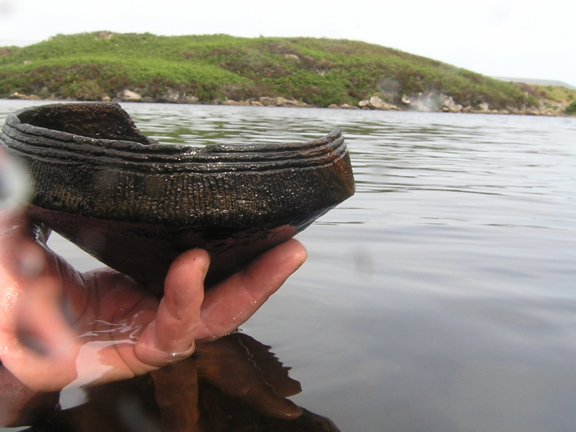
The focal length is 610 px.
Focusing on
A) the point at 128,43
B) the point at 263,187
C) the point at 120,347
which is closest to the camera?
the point at 263,187

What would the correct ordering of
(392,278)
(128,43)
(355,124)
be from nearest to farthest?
1. (392,278)
2. (355,124)
3. (128,43)

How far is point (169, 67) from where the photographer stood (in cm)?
5894

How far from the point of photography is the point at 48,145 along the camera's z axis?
5.19 feet

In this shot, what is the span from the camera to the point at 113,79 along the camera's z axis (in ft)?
169

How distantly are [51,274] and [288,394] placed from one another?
2.75 ft

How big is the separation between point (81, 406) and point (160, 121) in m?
15.5

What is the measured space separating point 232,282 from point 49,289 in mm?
571

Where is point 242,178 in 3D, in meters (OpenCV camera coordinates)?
(-0.11, -0.09, 1.52)

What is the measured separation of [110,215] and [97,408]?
20.1 inches

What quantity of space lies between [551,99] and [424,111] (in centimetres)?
3199

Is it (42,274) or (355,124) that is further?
(355,124)

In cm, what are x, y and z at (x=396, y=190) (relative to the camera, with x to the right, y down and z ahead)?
(108, -25, 608)

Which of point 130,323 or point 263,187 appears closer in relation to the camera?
point 263,187

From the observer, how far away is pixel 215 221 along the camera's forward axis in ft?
4.94

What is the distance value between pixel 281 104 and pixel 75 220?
172 feet

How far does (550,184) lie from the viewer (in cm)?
709

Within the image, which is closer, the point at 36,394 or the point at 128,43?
the point at 36,394

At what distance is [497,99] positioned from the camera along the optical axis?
71385mm

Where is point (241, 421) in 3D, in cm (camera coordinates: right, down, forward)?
(-12, 53, 153)

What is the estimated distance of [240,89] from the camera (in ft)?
180

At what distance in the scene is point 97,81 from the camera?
5066cm

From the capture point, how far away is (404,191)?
5.99 m
